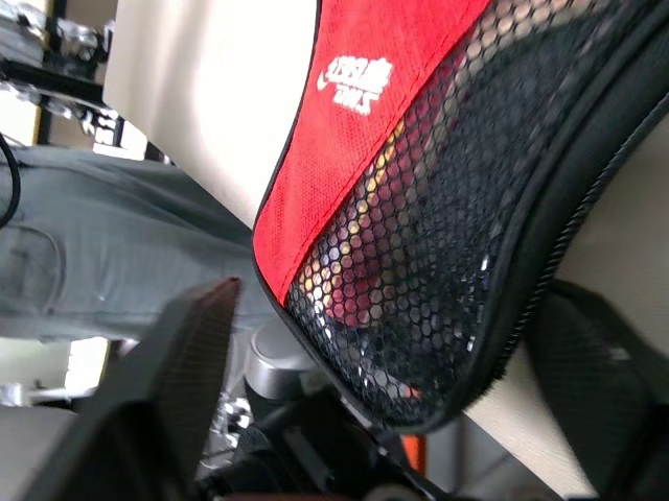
The surface at x=597, y=343 — depth? Answer: Approximately 6.9 cm.
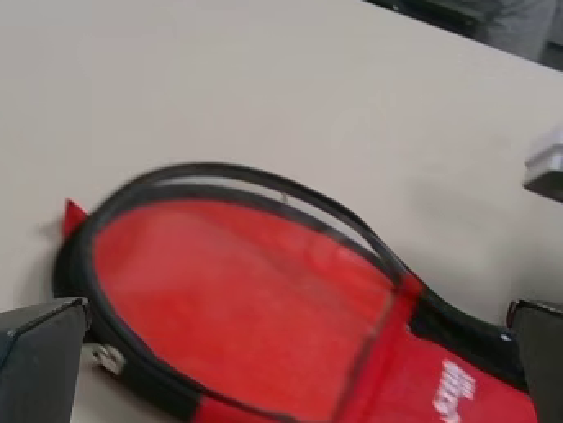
The surface at x=468, y=420 — depth? Answer: Approximately 26.8 cm.
